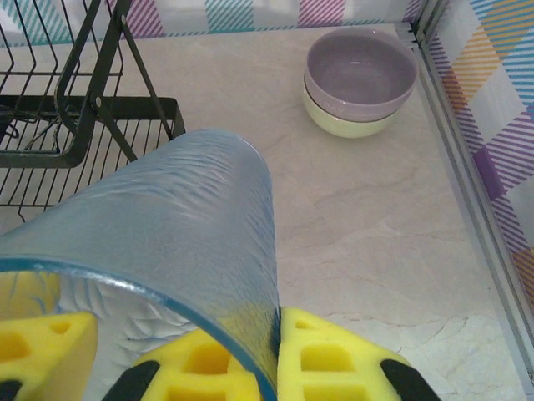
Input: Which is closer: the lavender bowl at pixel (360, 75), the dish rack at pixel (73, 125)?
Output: the dish rack
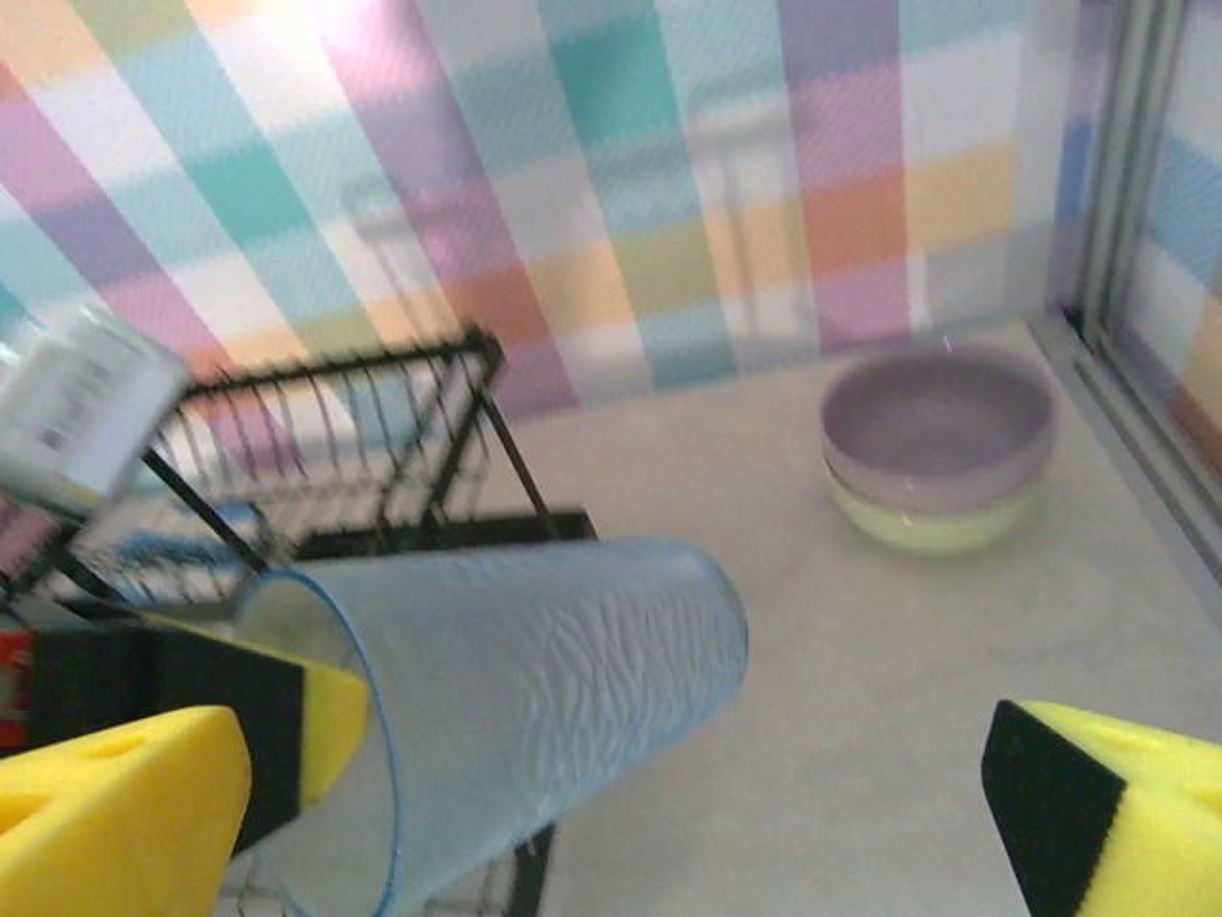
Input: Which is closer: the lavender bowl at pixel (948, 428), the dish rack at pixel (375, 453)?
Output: the lavender bowl
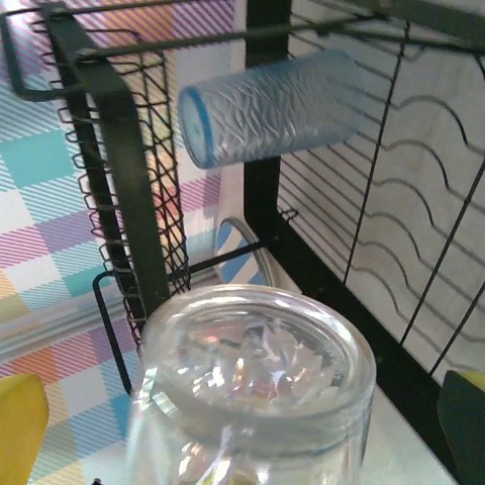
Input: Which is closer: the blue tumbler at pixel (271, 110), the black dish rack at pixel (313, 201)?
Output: the blue tumbler
